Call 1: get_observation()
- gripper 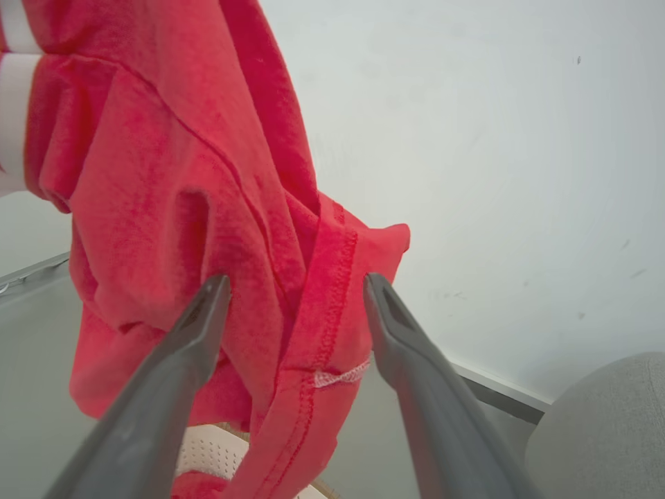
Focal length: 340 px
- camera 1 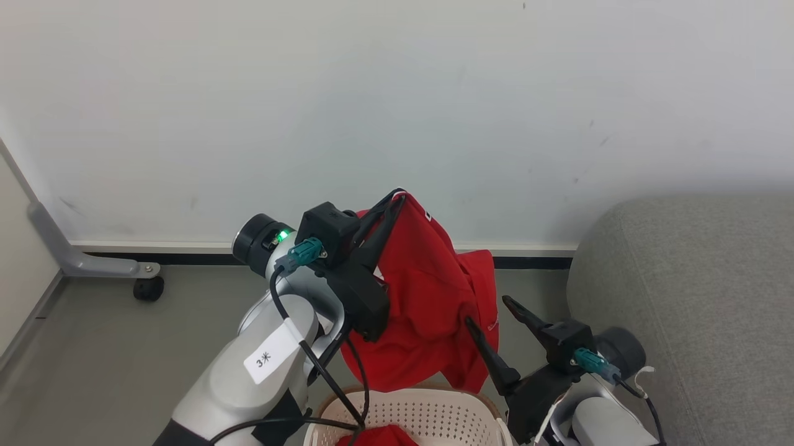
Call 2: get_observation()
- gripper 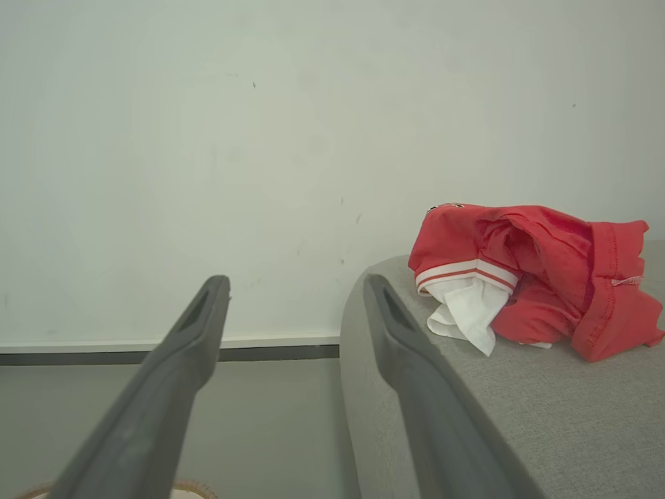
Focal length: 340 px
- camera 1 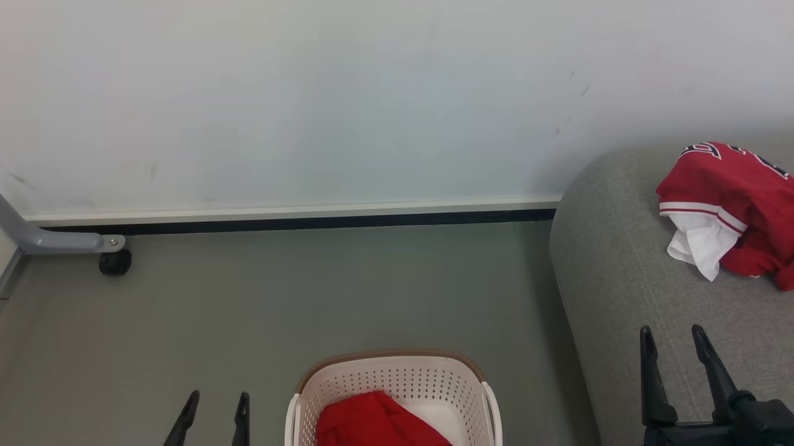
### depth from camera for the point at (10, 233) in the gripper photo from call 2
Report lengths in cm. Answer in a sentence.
The picture puts the point at (10, 233) in the gripper photo from call 2 at a depth of 61.5 cm.

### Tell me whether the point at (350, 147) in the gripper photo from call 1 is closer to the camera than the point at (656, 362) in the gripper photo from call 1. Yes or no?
no

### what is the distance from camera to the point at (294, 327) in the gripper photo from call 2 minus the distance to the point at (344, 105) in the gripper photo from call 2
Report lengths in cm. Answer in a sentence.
Relative to the camera, the point at (294, 327) in the gripper photo from call 2 is deeper than the point at (344, 105) in the gripper photo from call 2 by 15.7 cm.

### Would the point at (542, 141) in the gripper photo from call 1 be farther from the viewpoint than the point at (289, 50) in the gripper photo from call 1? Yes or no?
no

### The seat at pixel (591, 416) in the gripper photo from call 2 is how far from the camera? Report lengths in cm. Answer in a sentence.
From the lens, the seat at pixel (591, 416) in the gripper photo from call 2 is about 24.8 cm away.

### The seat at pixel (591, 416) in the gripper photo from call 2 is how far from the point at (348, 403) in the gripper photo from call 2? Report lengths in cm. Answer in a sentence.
The seat at pixel (591, 416) in the gripper photo from call 2 lies at a distance from the point at (348, 403) in the gripper photo from call 2 of about 32.2 cm.

